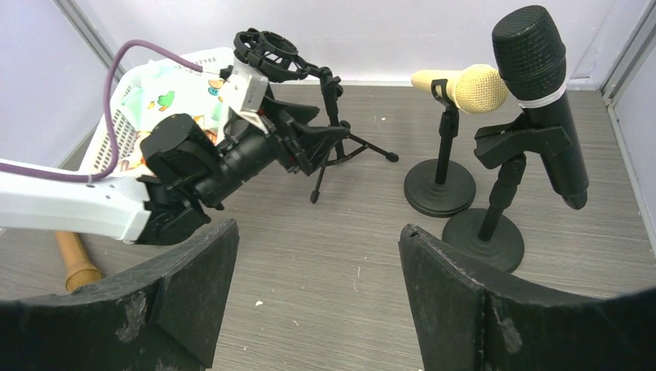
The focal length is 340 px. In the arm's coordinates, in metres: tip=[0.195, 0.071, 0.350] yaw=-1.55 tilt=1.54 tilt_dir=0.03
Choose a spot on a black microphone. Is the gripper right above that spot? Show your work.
Black microphone: pixel (541, 93)
Going straight down, the gripper lands: below the picture
Gap right in the picture: about 0.165 m
Gap up in the picture: about 0.142 m
Picture right, in the arm's axes = (cos(yaw), sin(yaw)) = (cos(-1.55), sin(-1.55)) = (0.021, -1.000)
Picture up, in the arm's axes = (-sin(yaw), cos(yaw)) = (1.000, 0.021)
Move = gap right * picture right + gap up * picture up = 0.165 * (0.021, -1.000) + 0.142 * (1.000, 0.021) = (0.145, -0.162) m
Target = tip + move = (0.195, 0.071) + (0.145, -0.162) = (0.340, -0.091) m
Distance to move = sqrt(0.145^2 + (-0.162)^2) = 0.217 m
Lined up (within 0.02 m)? 0.217 >= 0.02, so no
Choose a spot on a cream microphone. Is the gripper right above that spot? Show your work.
Cream microphone: pixel (464, 85)
Going straight down, the gripper lands: below the picture
Gap right in the picture: about 0.127 m
Gap up in the picture: about 0.205 m
Picture right, in the arm's axes = (cos(yaw), sin(yaw)) = (cos(-1.55), sin(-1.55)) = (0.021, -1.000)
Picture up, in the arm's axes = (-sin(yaw), cos(yaw)) = (1.000, 0.021)
Move = gap right * picture right + gap up * picture up = 0.127 * (0.021, -1.000) + 0.205 * (1.000, 0.021) = (0.208, -0.123) m
Target = tip + move = (0.195, 0.071) + (0.208, -0.123) = (0.403, -0.052) m
Distance to move = sqrt(0.208^2 + (-0.123)^2) = 0.242 m
Lined up (within 0.02 m)? 0.242 >= 0.02, so no
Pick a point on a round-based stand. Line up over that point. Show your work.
Round-based stand: pixel (439, 189)
Going straight down, the gripper lands: below the picture
Gap right in the picture: about 0.134 m
Gap up in the picture: about 0.250 m
Picture right, in the arm's axes = (cos(yaw), sin(yaw)) = (cos(-1.55), sin(-1.55)) = (0.021, -1.000)
Picture up, in the arm's axes = (-sin(yaw), cos(yaw)) = (1.000, 0.021)
Move = gap right * picture right + gap up * picture up = 0.134 * (0.021, -1.000) + 0.250 * (1.000, 0.021) = (0.253, -0.129) m
Target = tip + move = (0.195, 0.071) + (0.253, -0.129) = (0.448, -0.058) m
Distance to move = sqrt(0.253^2 + (-0.129)^2) = 0.284 m
Already lined up (within 0.02 m)? 0.284 >= 0.02, so no
